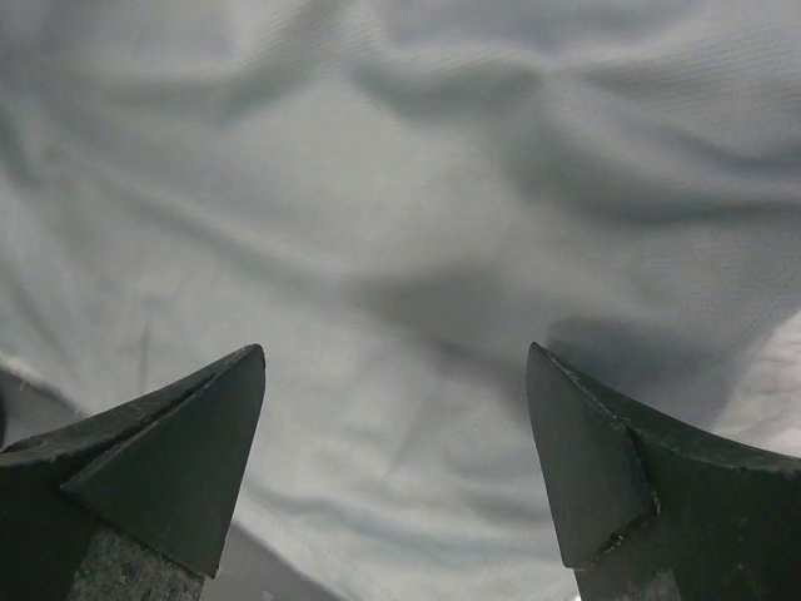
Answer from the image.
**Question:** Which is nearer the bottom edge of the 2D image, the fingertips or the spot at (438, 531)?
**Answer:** the spot at (438, 531)

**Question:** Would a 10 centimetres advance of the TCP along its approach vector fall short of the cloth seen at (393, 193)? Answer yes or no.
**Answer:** no

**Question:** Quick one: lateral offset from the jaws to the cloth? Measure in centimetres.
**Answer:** left: 0.1

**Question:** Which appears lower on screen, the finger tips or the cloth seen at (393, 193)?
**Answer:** the finger tips

